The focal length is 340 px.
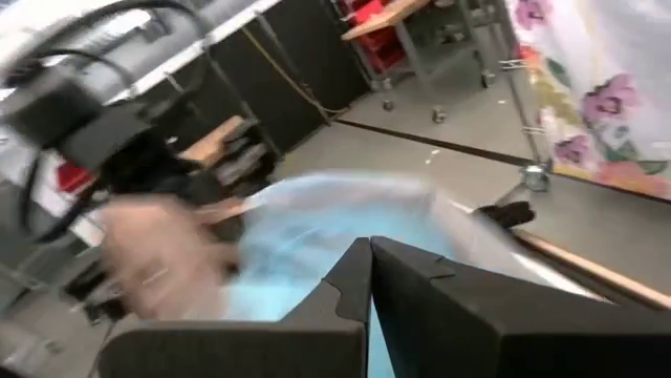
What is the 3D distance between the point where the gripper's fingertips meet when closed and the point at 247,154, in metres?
0.212

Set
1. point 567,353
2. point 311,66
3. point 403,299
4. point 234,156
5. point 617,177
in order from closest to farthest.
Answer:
point 567,353
point 403,299
point 234,156
point 617,177
point 311,66

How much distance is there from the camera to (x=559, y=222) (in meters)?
1.552

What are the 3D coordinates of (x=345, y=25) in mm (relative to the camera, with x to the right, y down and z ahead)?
(126, -2320, 4709)

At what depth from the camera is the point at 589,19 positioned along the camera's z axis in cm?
104.2

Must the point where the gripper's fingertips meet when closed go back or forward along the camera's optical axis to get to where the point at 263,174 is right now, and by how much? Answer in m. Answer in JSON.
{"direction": "forward", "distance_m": 0.199}

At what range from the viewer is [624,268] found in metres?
1.241

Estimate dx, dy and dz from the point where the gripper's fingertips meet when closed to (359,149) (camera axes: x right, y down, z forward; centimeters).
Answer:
(24.5, -49.6, 371.8)

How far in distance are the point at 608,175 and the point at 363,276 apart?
1.671 metres

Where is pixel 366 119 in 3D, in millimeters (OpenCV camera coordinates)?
(396, -960, 4472)

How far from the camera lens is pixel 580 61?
3.774 feet

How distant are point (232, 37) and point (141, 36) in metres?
1.046

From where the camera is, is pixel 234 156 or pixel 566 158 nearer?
pixel 234 156

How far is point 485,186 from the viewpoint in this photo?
2.167 m

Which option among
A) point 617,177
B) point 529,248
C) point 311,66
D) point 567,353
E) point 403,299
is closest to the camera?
point 567,353

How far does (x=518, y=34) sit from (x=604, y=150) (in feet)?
1.829

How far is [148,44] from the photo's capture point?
403.1cm

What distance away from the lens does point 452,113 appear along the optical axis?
3204 mm

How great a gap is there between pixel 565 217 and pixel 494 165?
2.617 feet

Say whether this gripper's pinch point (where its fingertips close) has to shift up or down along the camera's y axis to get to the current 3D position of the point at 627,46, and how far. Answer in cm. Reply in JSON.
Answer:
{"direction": "up", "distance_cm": 45.2}

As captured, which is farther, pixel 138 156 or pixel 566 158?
pixel 566 158

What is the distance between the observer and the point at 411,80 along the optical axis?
4656 mm

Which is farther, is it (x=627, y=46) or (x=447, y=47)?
(x=447, y=47)

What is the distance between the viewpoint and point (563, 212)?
5.170 ft

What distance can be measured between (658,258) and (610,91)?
623 millimetres

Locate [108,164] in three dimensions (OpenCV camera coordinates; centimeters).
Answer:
(-17.2, -2.1, 25.3)

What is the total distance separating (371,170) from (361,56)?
2.223 meters
